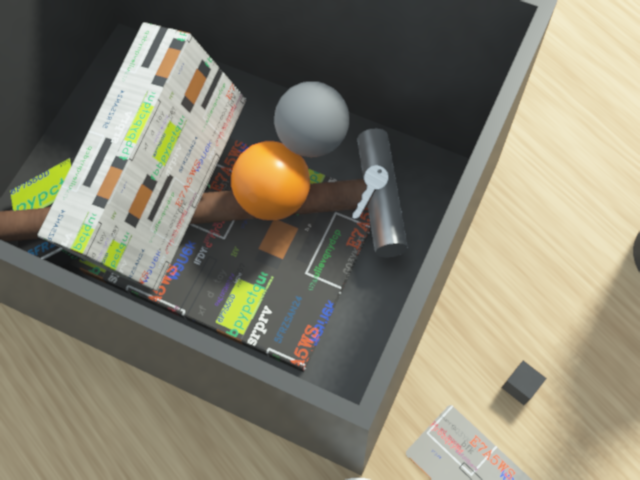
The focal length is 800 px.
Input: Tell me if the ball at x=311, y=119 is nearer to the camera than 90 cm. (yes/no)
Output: Yes.
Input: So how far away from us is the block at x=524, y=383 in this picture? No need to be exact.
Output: About 61 cm.
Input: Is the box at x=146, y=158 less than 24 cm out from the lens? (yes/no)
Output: No.
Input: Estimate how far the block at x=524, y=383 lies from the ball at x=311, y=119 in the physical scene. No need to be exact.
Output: About 26 cm apart.
